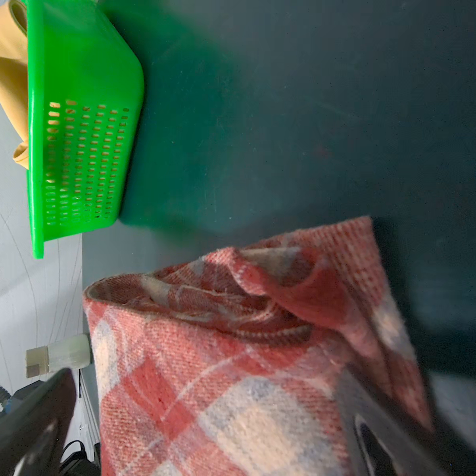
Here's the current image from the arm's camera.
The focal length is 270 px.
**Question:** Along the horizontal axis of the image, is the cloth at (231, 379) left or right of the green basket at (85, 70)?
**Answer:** right

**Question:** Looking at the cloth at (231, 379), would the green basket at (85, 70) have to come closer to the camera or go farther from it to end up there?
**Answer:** closer

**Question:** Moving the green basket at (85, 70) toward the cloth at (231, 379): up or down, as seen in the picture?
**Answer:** down

